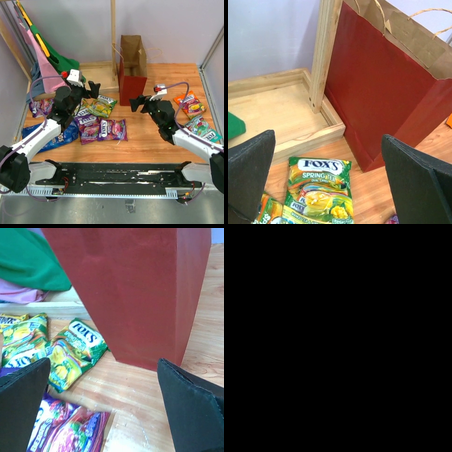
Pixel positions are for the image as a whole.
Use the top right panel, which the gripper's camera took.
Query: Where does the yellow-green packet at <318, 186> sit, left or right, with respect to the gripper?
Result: Left.
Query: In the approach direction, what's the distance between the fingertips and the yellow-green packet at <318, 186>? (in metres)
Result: ~0.035 m.
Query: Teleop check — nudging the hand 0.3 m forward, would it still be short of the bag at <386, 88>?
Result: No.
